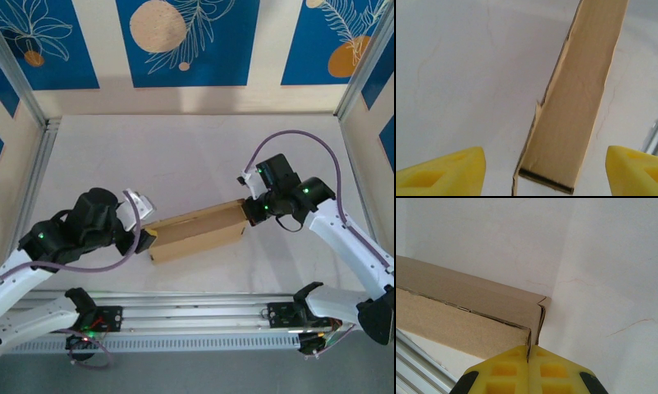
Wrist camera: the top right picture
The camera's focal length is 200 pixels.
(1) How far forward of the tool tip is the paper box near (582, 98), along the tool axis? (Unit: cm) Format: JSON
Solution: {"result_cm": 9.5}
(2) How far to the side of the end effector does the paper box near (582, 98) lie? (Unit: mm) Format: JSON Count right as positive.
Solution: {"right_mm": 36}
